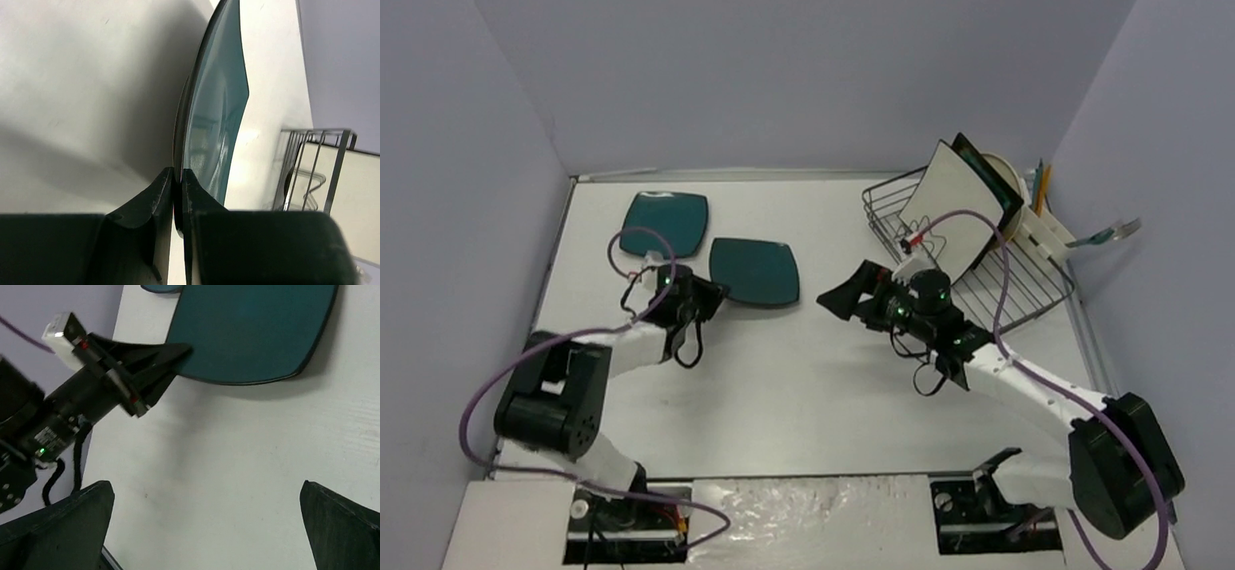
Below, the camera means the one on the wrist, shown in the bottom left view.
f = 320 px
How far off is the held plate at [264, 318] from the hand's fingertips? A rough figure will do. Tell me briefly.

Around 22 centimetres, I'd say.

